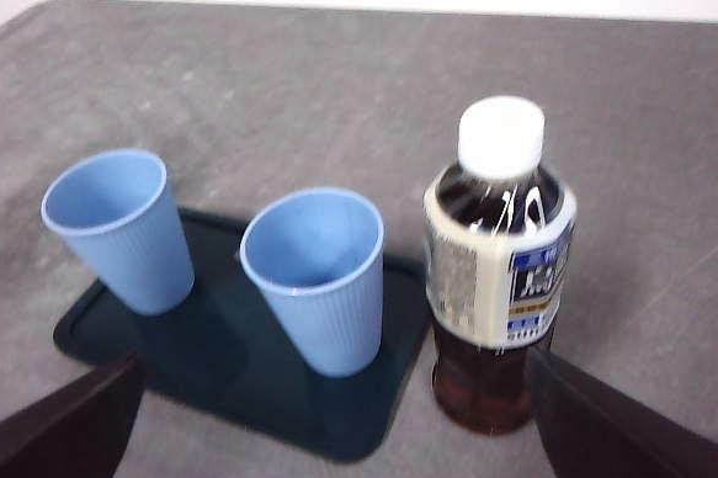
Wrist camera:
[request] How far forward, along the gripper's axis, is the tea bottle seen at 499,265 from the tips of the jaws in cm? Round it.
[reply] 10 cm
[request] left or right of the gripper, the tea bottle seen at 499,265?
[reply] Right
